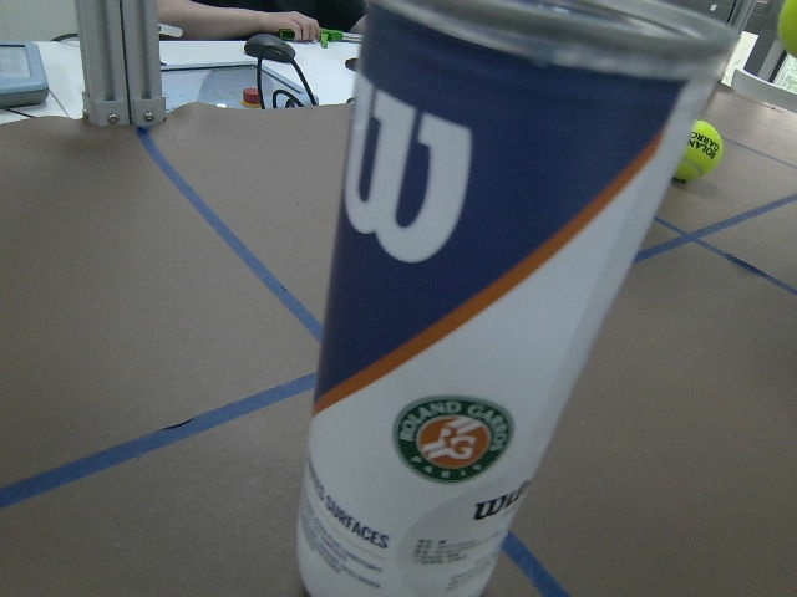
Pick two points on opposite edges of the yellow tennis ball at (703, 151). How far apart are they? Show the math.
Real size: about 5.9 cm
Endpoints: (693, 178), (713, 127)
Apparent size = sqrt((713 - 693)^2 + (178 - 127)^2) = 55 px
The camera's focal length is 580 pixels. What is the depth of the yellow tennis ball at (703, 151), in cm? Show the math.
Distance = focal length * real size / apparent size = 580 * 5.9 / 55 = 62.2 cm
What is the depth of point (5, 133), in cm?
49.6
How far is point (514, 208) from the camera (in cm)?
10.6
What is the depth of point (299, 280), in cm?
39.2
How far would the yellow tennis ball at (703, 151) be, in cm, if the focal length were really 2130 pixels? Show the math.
Distance = focal length * real size / apparent size = 2130 * 5.9 / 55 = 228.5 cm
